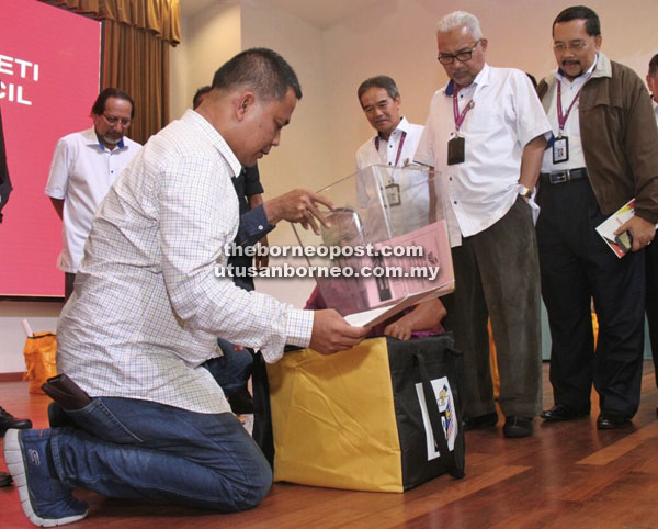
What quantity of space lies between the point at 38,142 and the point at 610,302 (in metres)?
4.02

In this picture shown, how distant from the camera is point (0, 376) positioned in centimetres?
460

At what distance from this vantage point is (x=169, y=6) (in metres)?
5.42

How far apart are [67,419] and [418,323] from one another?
0.96 m

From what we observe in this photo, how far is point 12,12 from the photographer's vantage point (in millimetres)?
4566

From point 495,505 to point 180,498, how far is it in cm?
64

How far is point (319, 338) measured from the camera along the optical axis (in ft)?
4.34

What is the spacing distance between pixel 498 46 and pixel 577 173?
10.7 feet

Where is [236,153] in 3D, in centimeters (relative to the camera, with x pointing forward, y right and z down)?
(145, -21, -25)

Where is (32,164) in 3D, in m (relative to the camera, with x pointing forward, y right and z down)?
(4.64, -2.11, -0.71)

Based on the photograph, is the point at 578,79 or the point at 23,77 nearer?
the point at 578,79

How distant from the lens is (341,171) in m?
6.33

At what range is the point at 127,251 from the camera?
134 cm

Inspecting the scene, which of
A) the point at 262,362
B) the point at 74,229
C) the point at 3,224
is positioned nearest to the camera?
the point at 262,362

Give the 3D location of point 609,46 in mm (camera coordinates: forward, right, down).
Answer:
(4668, 2003, -1556)

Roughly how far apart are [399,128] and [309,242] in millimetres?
1369

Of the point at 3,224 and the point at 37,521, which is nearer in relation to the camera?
the point at 37,521

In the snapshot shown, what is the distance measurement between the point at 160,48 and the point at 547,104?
3917mm

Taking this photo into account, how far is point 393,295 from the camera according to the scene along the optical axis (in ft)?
4.92

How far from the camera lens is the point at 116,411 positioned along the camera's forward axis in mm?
1296

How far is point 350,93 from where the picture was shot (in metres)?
6.26

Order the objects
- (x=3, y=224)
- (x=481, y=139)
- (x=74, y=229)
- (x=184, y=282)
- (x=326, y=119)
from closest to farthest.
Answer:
(x=184, y=282) < (x=481, y=139) < (x=74, y=229) < (x=3, y=224) < (x=326, y=119)

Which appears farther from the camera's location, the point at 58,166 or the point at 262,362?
the point at 58,166
